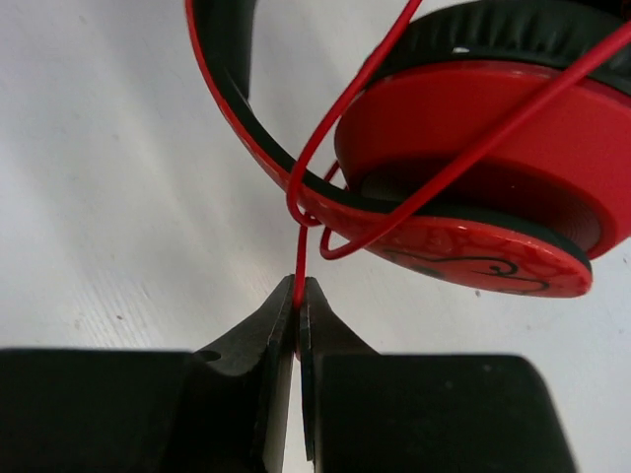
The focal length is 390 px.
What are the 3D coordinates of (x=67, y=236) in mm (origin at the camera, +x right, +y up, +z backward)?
(-191, 4, -295)

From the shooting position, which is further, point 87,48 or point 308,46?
point 308,46

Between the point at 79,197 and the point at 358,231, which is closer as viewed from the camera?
the point at 358,231

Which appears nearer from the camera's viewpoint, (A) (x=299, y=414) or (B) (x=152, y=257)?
(A) (x=299, y=414)

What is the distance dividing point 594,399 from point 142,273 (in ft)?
1.595

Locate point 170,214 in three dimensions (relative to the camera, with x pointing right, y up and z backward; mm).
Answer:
(-119, 23, -315)

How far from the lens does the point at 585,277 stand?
0.095 metres

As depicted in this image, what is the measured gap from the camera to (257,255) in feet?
1.091

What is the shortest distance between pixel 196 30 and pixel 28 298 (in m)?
0.261

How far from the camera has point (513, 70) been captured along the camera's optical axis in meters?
0.074

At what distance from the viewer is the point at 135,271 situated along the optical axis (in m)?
0.307

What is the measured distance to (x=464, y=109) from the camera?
0.261 ft

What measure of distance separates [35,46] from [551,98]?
0.364 meters

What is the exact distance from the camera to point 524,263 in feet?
0.315

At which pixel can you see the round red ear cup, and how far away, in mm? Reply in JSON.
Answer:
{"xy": [463, 128], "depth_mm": 81}

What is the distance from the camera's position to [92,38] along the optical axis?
30.5 centimetres

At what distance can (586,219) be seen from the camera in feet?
0.292

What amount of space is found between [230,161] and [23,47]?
0.571 feet
